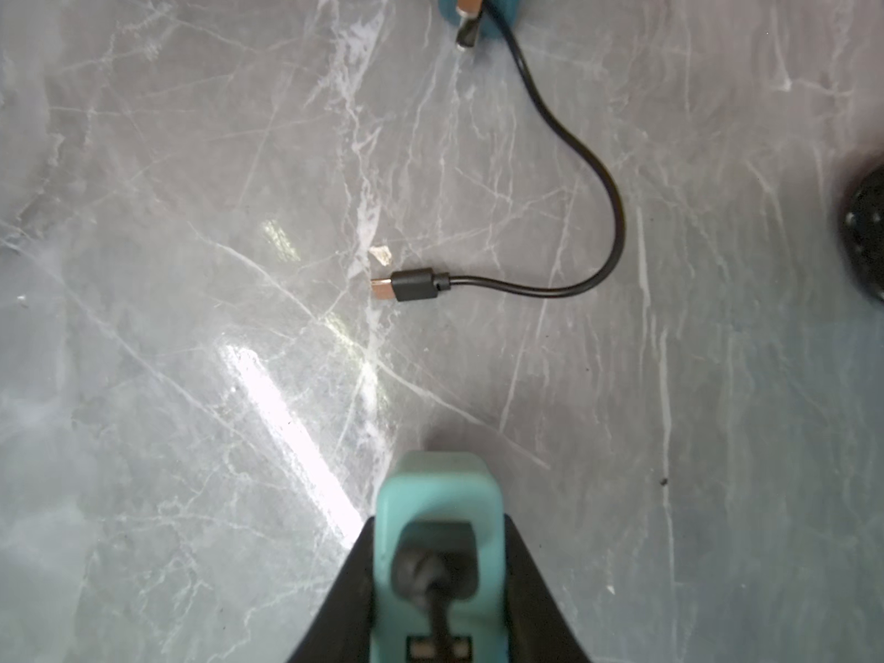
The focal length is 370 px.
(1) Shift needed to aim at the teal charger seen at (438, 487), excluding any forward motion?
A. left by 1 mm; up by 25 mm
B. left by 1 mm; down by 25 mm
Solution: A. left by 1 mm; up by 25 mm
